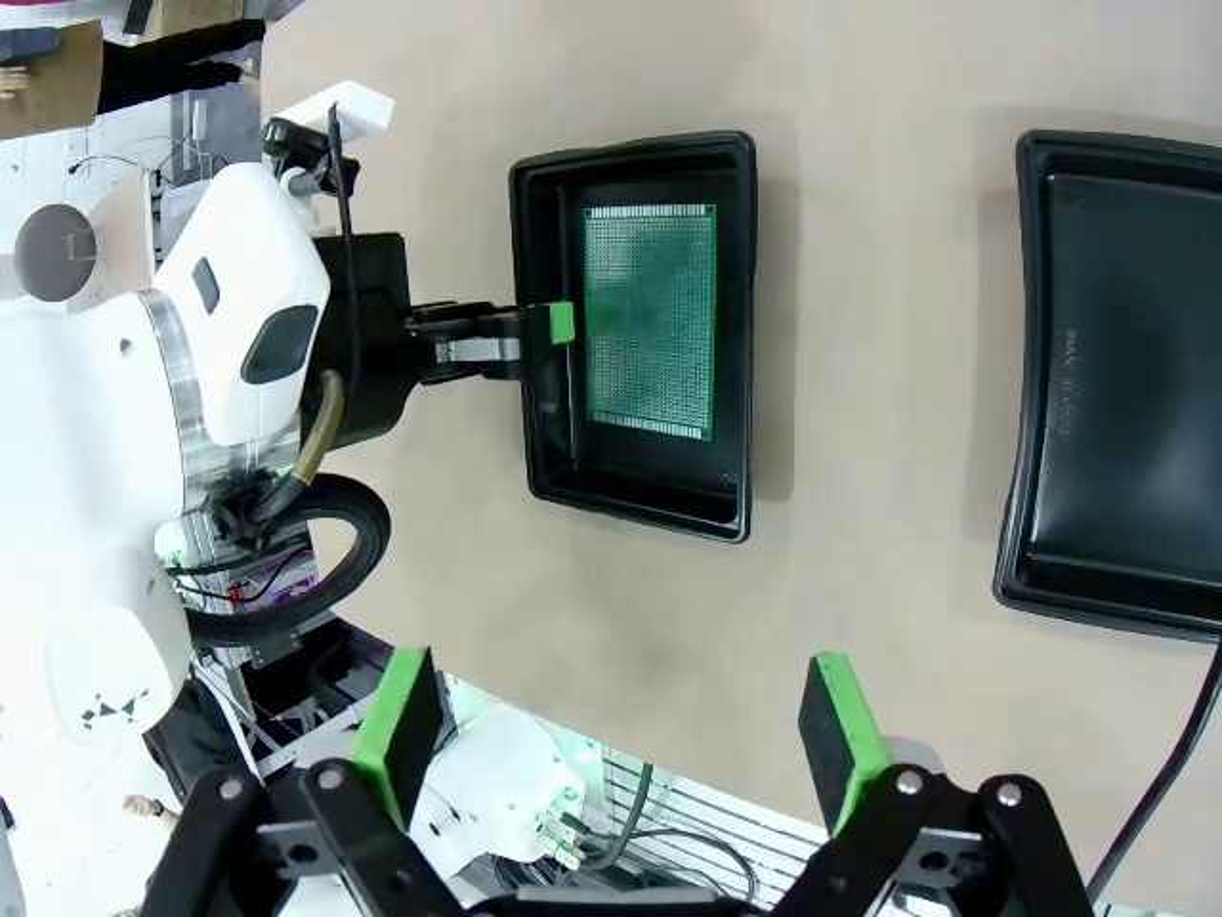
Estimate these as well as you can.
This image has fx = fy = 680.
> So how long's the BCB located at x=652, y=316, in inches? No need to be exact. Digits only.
5
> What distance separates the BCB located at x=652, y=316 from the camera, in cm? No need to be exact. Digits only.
35
